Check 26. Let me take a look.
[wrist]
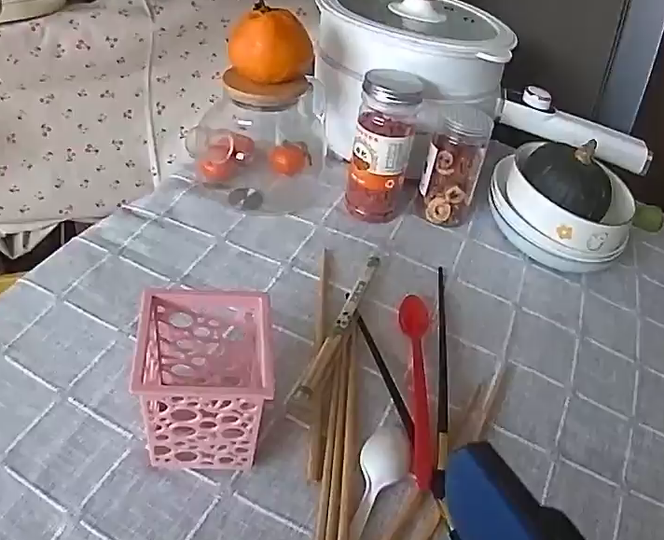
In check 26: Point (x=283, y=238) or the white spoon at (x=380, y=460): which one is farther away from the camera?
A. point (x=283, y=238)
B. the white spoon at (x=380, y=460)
A. point (x=283, y=238)
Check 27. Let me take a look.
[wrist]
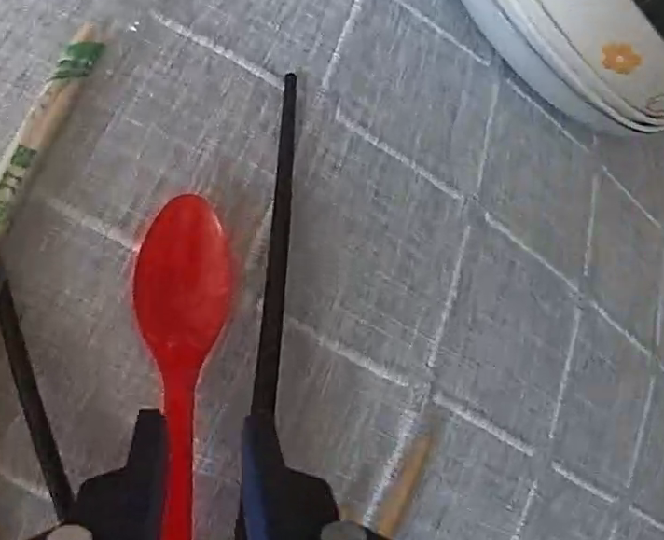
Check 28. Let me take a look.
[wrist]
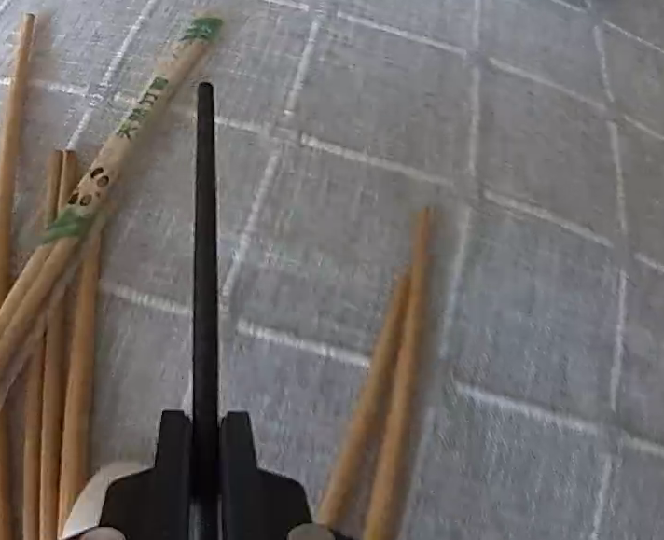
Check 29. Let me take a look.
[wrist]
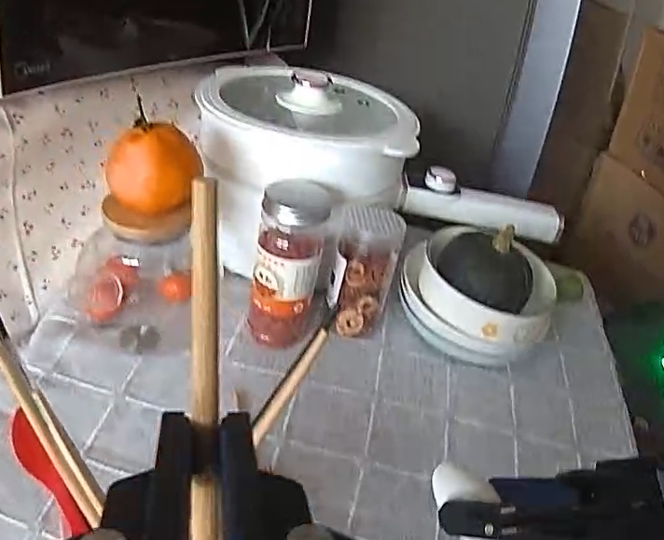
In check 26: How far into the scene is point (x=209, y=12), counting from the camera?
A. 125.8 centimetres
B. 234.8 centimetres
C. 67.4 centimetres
C. 67.4 centimetres
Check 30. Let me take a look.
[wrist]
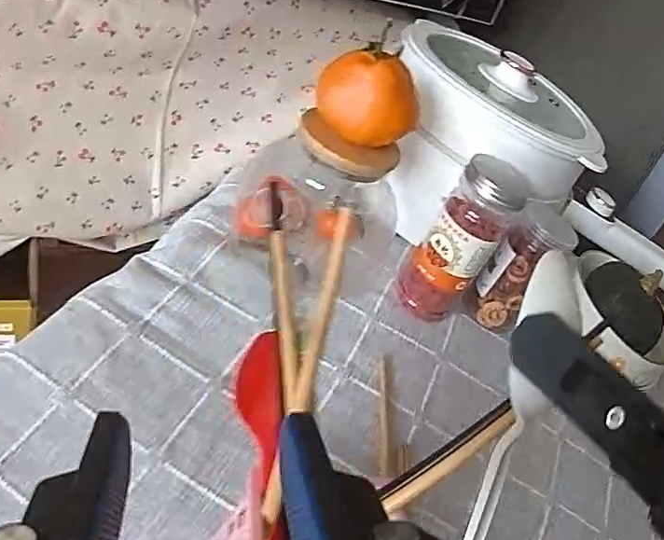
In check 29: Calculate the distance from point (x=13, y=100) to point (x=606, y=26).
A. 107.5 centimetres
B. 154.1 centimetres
A. 107.5 centimetres
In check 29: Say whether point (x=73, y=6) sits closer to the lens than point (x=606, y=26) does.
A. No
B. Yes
B. Yes
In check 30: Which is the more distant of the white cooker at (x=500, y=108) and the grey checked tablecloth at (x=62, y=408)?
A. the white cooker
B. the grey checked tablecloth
A. the white cooker
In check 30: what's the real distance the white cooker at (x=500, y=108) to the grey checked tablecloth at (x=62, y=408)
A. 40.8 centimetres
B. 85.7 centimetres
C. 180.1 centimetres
A. 40.8 centimetres
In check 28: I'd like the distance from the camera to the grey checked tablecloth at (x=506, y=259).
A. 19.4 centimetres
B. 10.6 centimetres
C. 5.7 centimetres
A. 19.4 centimetres
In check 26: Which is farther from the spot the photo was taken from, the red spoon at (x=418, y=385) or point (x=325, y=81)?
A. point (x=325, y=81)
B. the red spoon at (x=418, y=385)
A. point (x=325, y=81)
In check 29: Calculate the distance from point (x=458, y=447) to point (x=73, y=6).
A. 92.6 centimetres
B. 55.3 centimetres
B. 55.3 centimetres
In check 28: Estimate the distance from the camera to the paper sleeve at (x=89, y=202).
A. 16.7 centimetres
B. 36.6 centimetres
A. 16.7 centimetres
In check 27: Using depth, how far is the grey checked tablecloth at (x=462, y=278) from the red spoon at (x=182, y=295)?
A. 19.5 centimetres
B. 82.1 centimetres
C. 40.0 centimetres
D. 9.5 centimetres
D. 9.5 centimetres
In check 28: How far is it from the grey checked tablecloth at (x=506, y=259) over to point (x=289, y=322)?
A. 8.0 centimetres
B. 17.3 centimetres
A. 8.0 centimetres
